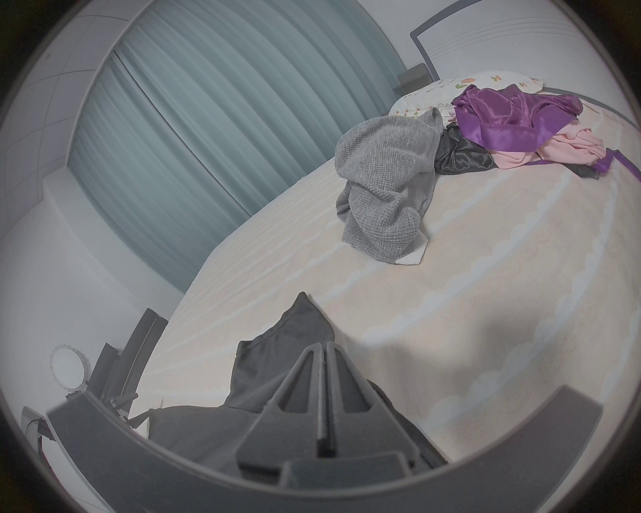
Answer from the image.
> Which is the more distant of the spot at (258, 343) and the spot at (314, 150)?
The spot at (314, 150).
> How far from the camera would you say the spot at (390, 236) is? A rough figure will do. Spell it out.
Sixteen centimetres.
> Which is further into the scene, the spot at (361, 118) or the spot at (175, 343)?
The spot at (361, 118).
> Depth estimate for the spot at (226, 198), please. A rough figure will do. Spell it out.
One hundred thirty-one centimetres.
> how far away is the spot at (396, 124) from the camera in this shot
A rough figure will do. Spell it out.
Twenty centimetres.
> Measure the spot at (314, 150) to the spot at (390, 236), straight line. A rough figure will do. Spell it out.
One hundred twenty-eight centimetres.
